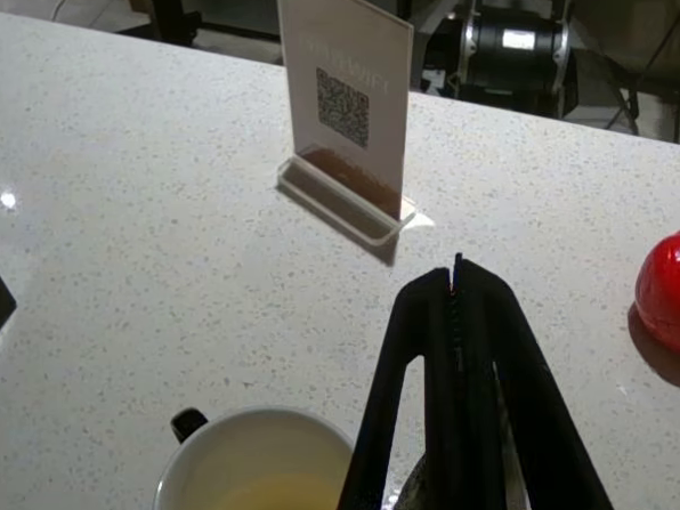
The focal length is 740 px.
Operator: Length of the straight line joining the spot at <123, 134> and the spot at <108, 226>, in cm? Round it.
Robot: 9
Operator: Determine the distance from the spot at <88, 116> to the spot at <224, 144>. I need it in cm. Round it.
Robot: 11
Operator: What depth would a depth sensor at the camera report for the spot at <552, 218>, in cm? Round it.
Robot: 52
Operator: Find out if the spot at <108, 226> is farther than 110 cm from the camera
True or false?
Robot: False
